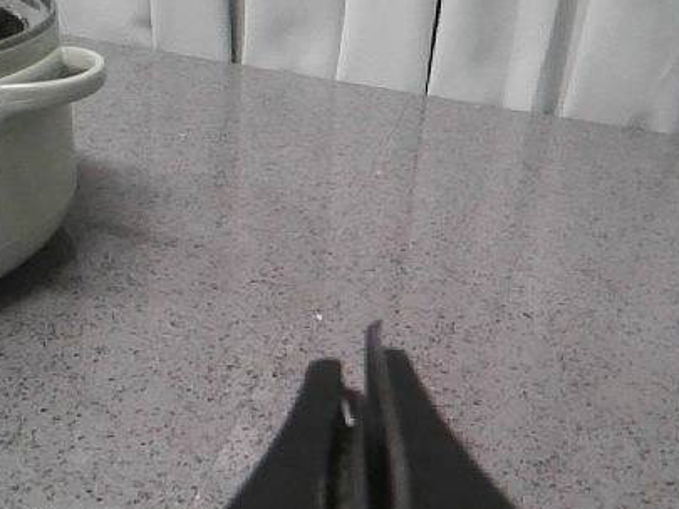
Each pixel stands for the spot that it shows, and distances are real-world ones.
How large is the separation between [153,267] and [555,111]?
461mm

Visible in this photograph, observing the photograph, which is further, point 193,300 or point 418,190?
point 418,190

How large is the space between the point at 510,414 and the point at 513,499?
53 millimetres

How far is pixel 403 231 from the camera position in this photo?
0.542m

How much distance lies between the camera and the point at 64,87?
0.376 meters

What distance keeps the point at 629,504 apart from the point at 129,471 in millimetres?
205

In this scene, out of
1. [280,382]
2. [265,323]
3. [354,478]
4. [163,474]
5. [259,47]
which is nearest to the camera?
[354,478]

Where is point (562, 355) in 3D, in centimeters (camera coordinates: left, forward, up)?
(-11.7, 43.8, -5.3)

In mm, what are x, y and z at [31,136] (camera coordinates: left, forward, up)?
(152, 407, 58)

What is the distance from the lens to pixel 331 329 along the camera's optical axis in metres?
0.441

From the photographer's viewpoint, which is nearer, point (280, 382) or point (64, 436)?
point (64, 436)

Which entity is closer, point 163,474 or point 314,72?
point 163,474

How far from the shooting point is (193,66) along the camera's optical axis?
808mm

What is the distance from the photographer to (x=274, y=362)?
411 mm

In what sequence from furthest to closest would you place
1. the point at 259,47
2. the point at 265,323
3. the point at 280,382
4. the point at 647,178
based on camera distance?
1. the point at 259,47
2. the point at 647,178
3. the point at 265,323
4. the point at 280,382

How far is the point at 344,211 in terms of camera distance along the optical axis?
56.1 cm

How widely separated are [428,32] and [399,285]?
36.7cm

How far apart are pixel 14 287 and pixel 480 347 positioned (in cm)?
25.0

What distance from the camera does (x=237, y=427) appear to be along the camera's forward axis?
0.369 m

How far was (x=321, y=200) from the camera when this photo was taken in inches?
22.57

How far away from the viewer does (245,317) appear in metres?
0.443

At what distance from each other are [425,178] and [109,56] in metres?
0.376

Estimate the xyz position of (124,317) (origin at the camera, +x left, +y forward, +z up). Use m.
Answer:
(0.111, 0.433, -0.032)
